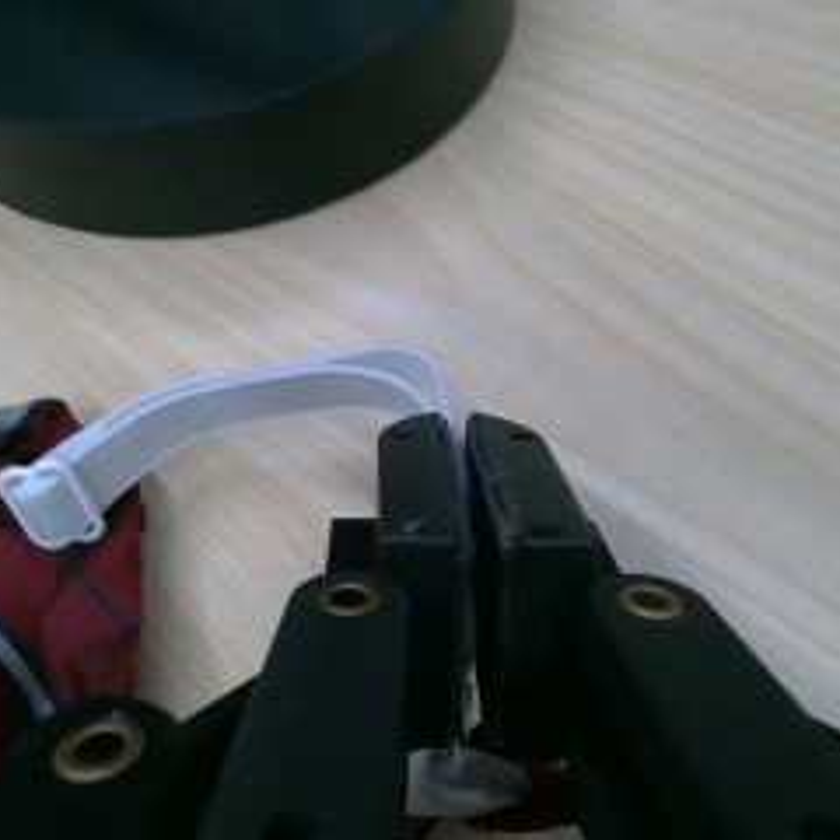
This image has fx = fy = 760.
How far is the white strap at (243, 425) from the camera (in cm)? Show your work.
Physical size ≈ 6.9 cm
Edges: (7, 504), (435, 362)
Apparent size = √((435 - 7)² + (504 - 362)²) = 451 px
Depth = focal length × physical size / apparent size = 760 × 6.9 / 451 = 11.6 cm
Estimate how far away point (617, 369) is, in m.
0.137
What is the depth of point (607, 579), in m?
0.074
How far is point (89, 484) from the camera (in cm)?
11.5
